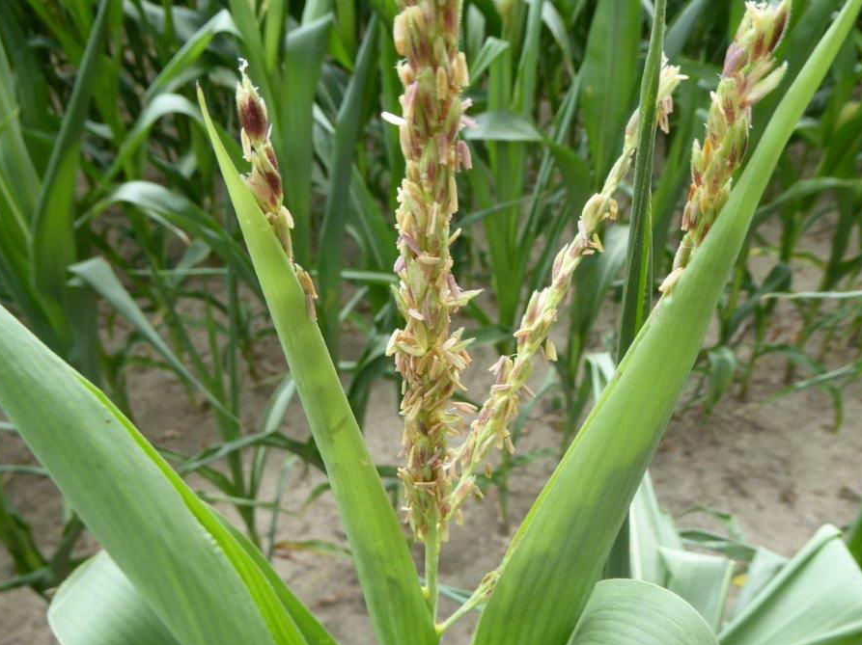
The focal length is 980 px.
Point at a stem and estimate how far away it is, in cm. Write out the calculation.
Position in the image: (431, 567)
Edges: (431, 617), (432, 523)
Apparent size = sqrt((432 - 431)^2 + (617 - 523)^2) = 94 px
Real size ≈ 3.7 cm
Depth = focal length * real size / apparent size = 980 * 3.7 / 94 = 38.6 cm
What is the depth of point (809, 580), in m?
0.46
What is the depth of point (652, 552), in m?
0.57
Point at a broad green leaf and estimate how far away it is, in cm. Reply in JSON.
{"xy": [804, 606], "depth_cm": 45.8}
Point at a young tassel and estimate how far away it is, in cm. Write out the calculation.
Position in the image: (547, 310)
Edges: (453, 503), (674, 69)
Apparent size = sqrt((674 - 453)^2 + (503 - 69)^2) = 487 px
Real size ≈ 16.8 cm
Depth = focal length * real size / apparent size = 980 * 16.8 / 487 = 33.8 cm
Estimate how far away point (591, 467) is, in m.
0.34
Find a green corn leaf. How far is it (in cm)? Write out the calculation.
Position in the image: (341, 193)
Edges: (329, 353), (374, 24)
Apparent size = sqrt((374 - 329)^2 + (353 - 24)^2) = 332 px
Real size ≈ 23.3 cm
Depth = focal length * real size / apparent size = 980 * 23.3 / 332 = 68.8 cm
